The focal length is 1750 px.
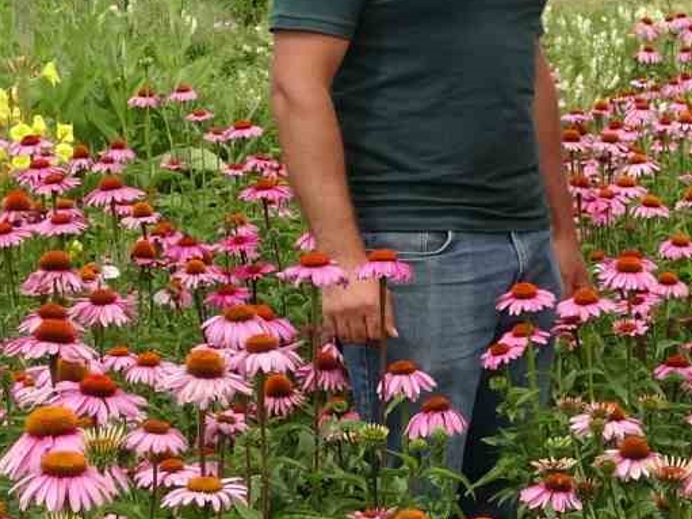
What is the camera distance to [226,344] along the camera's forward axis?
302 centimetres

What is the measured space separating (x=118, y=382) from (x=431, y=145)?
74 centimetres

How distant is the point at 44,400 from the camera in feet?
9.07

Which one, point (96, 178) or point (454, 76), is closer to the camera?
point (454, 76)

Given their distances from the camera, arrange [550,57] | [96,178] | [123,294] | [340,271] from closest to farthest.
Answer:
[340,271], [123,294], [96,178], [550,57]

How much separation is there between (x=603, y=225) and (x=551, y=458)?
236 centimetres

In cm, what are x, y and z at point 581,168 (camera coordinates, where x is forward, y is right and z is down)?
(629, 85, -33)

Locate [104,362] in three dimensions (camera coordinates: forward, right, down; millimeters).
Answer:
(3231, -426, 182)

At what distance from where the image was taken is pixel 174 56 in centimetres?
909

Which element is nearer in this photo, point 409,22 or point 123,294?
point 409,22

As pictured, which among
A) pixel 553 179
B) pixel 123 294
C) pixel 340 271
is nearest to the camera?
pixel 340 271

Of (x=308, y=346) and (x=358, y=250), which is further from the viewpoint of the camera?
(x=308, y=346)

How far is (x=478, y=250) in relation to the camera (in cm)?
346

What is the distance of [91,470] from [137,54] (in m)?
6.74

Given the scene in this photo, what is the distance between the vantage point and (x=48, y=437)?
7.76 ft

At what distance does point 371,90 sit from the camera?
11.1ft

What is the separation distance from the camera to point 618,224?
546 centimetres

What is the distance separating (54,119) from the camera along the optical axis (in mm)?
8568

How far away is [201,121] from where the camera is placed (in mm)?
7270

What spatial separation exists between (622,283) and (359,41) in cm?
95

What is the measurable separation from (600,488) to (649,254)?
8.64ft

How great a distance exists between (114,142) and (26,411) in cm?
226

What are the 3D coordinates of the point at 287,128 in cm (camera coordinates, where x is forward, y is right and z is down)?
(327, -11, -24)
